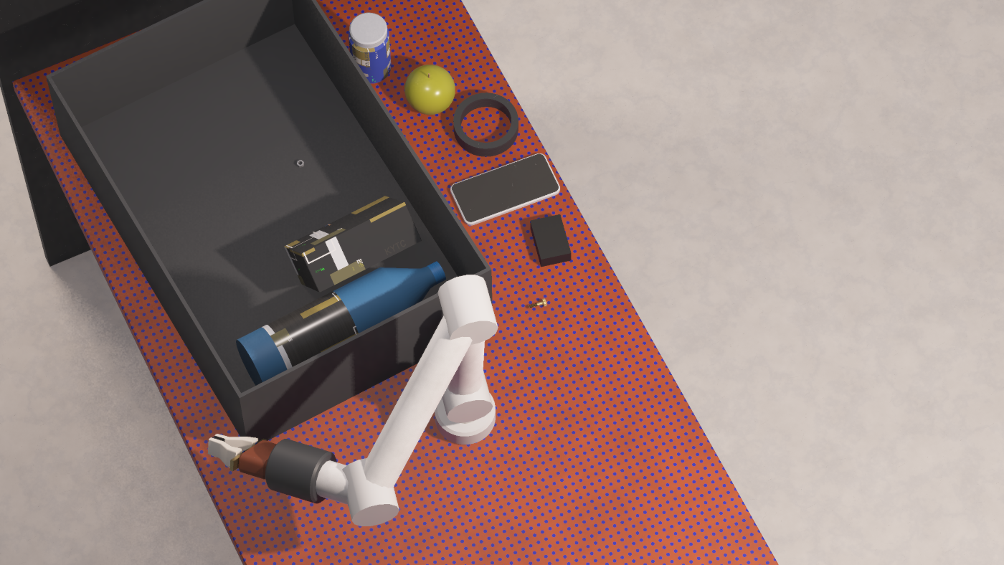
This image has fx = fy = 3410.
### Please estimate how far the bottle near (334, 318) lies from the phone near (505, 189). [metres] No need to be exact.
About 0.4 metres

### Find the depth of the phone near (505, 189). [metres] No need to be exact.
About 5.0 metres

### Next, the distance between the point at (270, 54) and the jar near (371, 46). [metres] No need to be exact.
About 0.2 metres

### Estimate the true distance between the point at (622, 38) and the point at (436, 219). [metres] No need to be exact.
About 1.1 metres

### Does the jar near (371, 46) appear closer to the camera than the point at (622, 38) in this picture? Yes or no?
Yes

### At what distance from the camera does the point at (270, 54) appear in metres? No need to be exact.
About 5.1 metres

